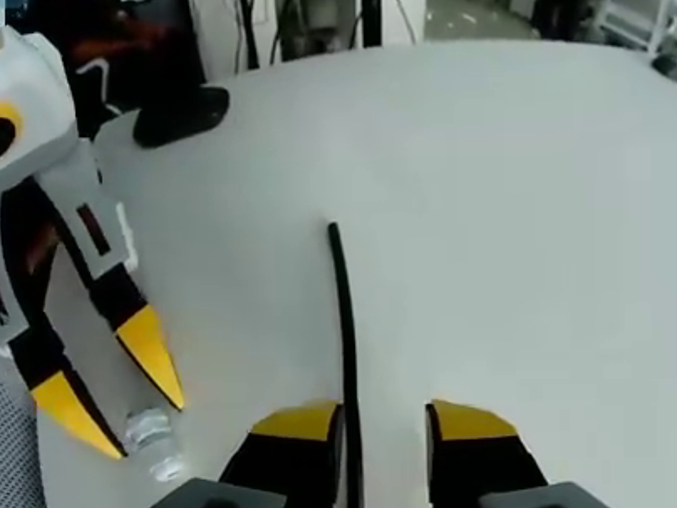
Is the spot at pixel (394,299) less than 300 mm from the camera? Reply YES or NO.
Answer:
YES.
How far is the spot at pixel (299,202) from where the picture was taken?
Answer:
The spot at pixel (299,202) sits about 22.7 cm away.
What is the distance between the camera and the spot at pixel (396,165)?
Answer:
Looks like 24.3 cm.
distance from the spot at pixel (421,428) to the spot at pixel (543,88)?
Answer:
Straight line: 37.1 cm.
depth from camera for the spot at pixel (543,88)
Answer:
Its depth is about 31.7 cm.
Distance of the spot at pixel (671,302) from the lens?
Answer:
Roughly 15.2 cm.
